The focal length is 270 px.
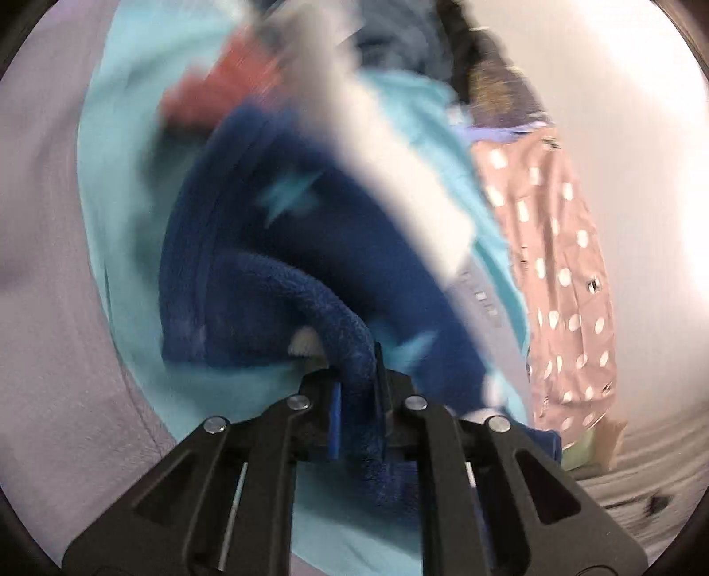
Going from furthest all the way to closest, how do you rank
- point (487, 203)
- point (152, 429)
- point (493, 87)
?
point (493, 87) > point (487, 203) > point (152, 429)

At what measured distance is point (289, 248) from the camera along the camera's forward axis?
0.101 meters

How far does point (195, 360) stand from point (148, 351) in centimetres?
2.5

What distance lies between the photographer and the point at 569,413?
84.0 cm

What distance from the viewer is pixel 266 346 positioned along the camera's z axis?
100 mm

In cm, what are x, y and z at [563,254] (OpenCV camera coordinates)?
(75.8, -10.2, 78.2)

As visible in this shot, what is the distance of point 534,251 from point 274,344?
2.861 feet

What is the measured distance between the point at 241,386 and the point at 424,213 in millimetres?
189

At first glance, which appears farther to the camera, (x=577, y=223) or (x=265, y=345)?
(x=577, y=223)

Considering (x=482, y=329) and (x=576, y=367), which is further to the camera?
(x=576, y=367)

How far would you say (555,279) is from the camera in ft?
2.511

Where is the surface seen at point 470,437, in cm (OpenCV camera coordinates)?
(3.2, 4.3, 6.3)

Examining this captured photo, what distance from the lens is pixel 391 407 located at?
0.074 metres

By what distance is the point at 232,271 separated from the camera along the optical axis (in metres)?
0.093

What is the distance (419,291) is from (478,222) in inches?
15.32

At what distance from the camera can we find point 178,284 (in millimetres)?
88

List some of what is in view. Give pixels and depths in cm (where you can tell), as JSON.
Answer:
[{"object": "pink dotted sheet", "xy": [563, 275], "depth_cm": 78.8}, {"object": "navy fleece sleeve", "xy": [310, 248], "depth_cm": 10.3}, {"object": "white cloth", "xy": [390, 160]}]

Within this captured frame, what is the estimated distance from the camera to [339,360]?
0.095m
